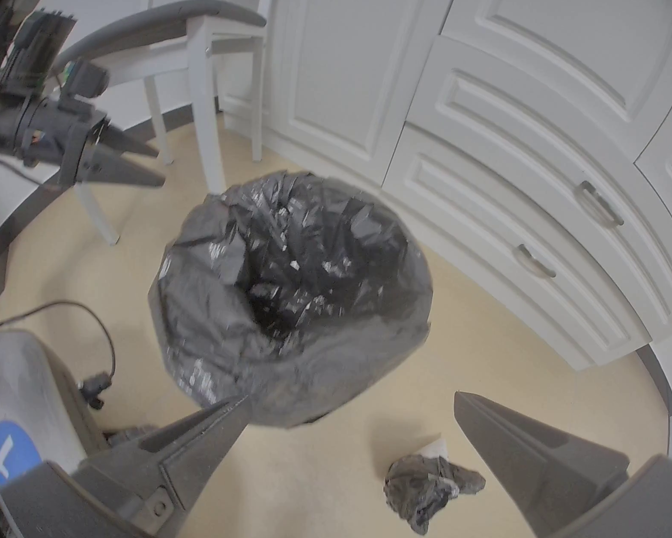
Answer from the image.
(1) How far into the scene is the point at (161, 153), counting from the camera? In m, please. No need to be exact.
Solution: 0.68 m
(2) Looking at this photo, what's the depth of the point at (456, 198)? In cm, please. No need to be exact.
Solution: 43 cm
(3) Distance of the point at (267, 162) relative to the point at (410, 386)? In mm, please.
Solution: 750 mm
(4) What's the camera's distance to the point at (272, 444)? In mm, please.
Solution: 269 mm
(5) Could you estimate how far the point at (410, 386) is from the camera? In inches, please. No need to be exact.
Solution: 14 in
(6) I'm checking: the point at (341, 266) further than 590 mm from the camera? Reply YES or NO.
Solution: NO
